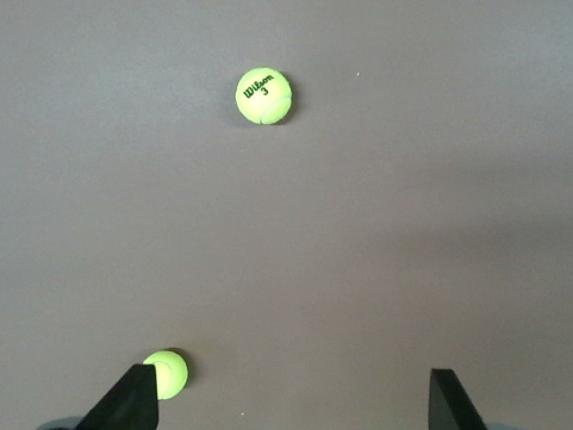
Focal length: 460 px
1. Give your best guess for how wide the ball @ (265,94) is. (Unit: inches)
Probably around 2.6 in.
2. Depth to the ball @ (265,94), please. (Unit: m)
0.550 m, roughly.
